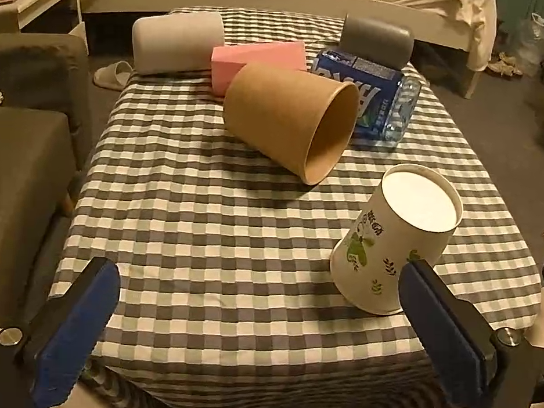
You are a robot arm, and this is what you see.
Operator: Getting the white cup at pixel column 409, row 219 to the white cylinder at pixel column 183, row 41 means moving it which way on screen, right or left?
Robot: Left.
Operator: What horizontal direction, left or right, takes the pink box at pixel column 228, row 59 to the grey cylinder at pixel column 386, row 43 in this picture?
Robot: Right.
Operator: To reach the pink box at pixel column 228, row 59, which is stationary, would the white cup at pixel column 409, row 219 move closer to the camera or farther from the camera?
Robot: Farther.
